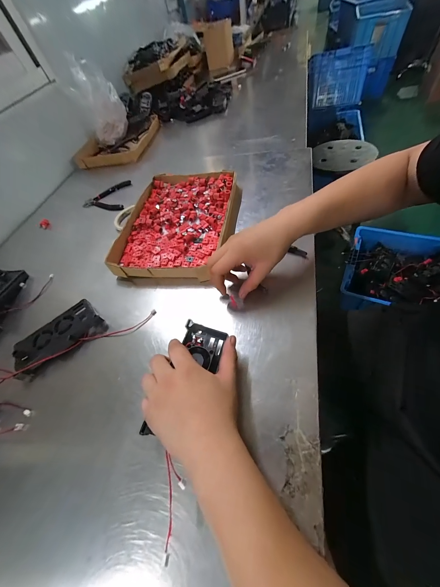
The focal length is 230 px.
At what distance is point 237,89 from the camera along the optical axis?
100.3 cm

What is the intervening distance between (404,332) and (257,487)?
19.06 inches

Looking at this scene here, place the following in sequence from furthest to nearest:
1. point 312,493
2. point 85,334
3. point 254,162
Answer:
point 254,162, point 85,334, point 312,493

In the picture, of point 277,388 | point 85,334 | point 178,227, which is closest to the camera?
point 277,388

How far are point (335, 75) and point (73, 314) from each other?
2.166 metres

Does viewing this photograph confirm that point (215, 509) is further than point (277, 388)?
No

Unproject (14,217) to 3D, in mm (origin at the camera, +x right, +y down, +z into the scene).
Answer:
(-1103, -408, 1216)

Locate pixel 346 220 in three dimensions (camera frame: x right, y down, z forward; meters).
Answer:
(0.209, -0.121, 0.374)

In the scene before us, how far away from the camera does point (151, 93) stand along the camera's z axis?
1.003 meters

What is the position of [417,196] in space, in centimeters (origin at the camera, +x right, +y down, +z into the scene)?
(31.3, -15.3, 35.9)

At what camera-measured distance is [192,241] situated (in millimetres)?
477

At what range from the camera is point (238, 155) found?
2.166ft

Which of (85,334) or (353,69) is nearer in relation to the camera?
(85,334)

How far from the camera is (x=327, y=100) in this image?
1.658 m

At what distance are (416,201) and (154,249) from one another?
476 millimetres

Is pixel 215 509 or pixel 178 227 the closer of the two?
pixel 215 509

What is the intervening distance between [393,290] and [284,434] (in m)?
0.871

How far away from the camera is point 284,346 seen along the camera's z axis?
332mm

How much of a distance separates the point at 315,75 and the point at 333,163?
0.986 m

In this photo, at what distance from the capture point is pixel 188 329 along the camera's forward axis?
0.338 m

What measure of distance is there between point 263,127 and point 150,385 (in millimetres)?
1041

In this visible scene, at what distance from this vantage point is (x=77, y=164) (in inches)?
31.58

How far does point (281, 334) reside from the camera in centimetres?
34.2
